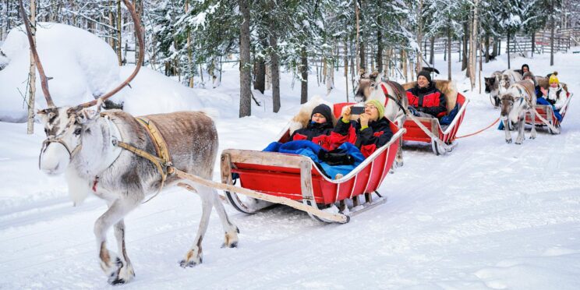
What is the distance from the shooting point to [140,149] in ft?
13.7

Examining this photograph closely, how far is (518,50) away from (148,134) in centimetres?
4410

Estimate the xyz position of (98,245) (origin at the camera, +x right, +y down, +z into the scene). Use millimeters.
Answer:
(-1463, 772, 3844)

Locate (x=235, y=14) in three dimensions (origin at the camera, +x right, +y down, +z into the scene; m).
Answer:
(-1.63, -3.94, 15.17)

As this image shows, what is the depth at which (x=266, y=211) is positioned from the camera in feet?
20.6

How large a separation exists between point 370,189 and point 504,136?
7219 millimetres

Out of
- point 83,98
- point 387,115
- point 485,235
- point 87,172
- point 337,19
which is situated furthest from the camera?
point 337,19

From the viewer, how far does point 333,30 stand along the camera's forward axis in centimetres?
2569

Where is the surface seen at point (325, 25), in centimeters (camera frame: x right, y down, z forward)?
(154, -519, 2181)

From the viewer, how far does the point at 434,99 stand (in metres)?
11.3

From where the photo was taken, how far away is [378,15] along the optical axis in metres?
19.3

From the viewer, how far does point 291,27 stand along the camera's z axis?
16.4m

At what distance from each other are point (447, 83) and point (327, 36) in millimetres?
9069

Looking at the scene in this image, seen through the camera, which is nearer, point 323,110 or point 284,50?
point 323,110

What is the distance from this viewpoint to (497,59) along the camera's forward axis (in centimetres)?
3938

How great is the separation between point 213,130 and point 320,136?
2090 millimetres

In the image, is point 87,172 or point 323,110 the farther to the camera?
point 323,110

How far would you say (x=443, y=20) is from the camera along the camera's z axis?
28062 millimetres

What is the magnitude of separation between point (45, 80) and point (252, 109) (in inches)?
613

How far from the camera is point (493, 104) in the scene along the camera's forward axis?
688 inches

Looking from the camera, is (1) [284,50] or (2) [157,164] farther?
(1) [284,50]

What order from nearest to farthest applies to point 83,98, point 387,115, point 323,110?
point 323,110, point 387,115, point 83,98

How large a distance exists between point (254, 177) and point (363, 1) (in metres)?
15.1
